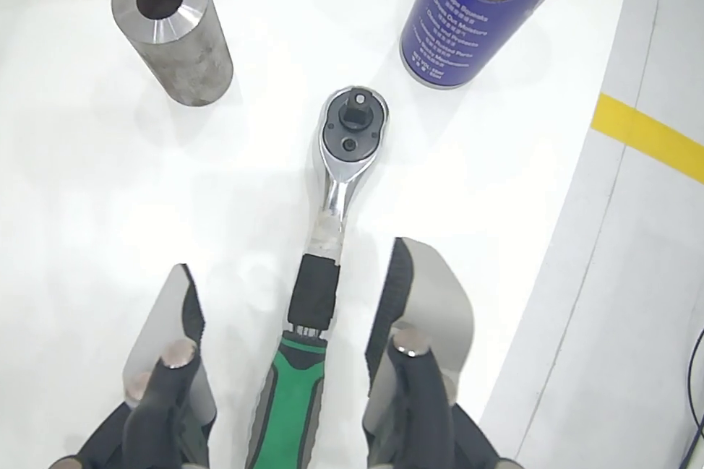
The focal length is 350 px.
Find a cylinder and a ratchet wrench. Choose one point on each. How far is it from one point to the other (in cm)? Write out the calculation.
Cylinder: pixel (176, 37), depth ≈ 12.8 cm
Ratchet wrench: pixel (342, 155), depth ≈ 15.8 cm
Difference across the image ≈ 7.6 cm
Depth difference = 15.8 - 12.8 = 3.0 cm
Total distance = sqrt(difference across the image^2 + depth difference^2) = sqrt(7.6^2 + 3.0^2) = 8.2 cm
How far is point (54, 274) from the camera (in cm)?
17.6
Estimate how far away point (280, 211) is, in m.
0.177
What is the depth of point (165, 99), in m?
0.178
